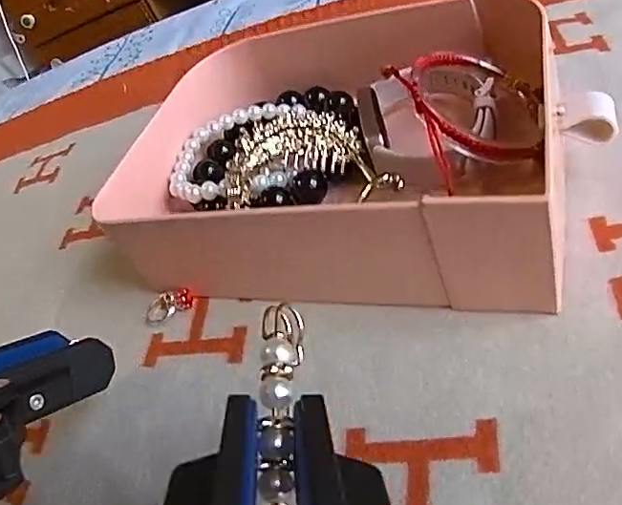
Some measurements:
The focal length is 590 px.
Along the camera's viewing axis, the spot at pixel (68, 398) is 0.172 m out.
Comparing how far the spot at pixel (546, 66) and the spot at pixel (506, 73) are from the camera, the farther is the spot at pixel (506, 73).
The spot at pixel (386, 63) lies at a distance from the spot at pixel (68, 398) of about 0.202 m.
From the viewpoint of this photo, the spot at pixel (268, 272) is 0.209 m away.
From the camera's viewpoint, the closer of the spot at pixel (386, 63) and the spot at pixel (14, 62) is the spot at pixel (386, 63).
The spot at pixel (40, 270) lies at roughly 0.304 m from the camera.
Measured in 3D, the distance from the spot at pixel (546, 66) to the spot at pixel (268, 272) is 0.120 m.
